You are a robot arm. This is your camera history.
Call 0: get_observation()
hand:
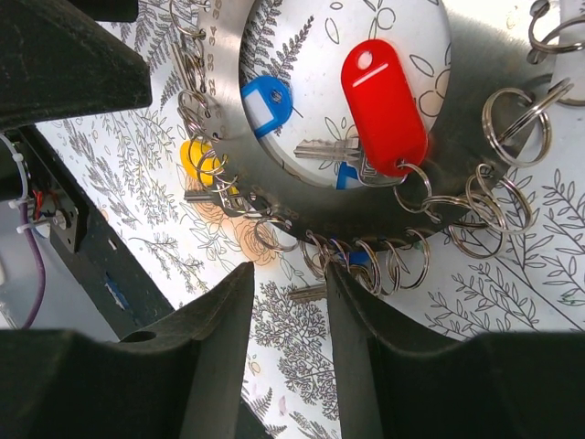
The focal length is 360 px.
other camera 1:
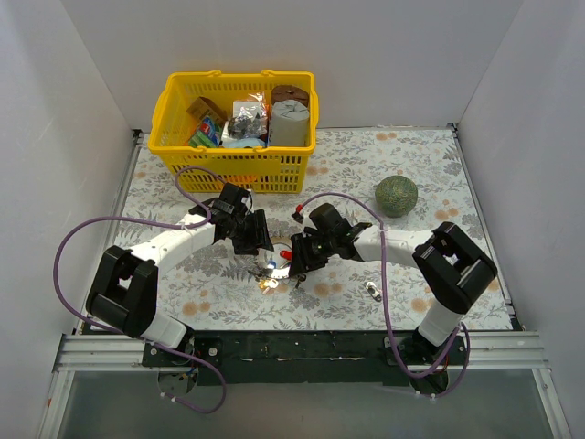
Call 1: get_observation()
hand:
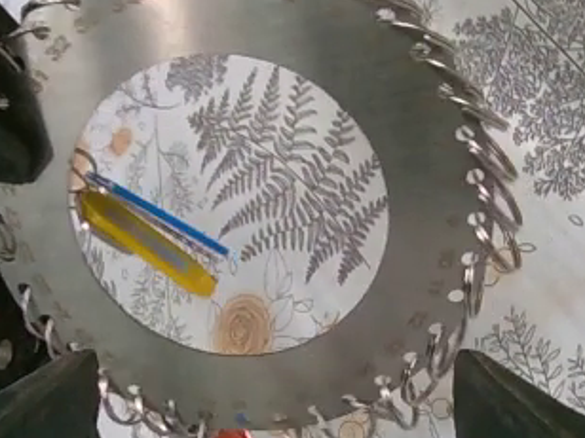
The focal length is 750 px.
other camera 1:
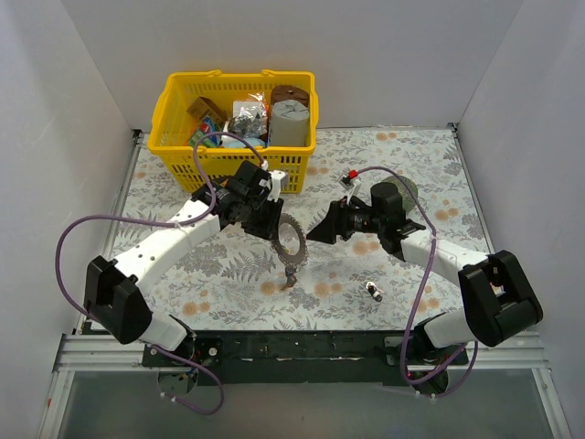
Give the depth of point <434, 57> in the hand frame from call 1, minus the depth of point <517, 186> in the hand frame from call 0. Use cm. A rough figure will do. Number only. 6
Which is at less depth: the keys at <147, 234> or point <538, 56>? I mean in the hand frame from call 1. keys at <147, 234>
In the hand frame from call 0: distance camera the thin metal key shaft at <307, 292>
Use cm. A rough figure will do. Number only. 18
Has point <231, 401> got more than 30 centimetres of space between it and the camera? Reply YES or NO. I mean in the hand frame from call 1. NO
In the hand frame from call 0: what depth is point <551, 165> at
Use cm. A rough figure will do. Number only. 11
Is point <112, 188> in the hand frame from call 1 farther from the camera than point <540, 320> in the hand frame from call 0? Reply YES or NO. YES
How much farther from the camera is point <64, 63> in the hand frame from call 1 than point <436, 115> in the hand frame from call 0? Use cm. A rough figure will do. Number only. 7
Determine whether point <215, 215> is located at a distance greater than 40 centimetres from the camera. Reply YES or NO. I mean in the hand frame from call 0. NO
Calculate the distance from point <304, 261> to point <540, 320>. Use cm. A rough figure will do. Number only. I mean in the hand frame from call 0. 10
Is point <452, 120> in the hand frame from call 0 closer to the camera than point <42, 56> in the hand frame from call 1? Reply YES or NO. YES
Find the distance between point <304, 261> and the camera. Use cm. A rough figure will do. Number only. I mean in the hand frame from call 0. 18
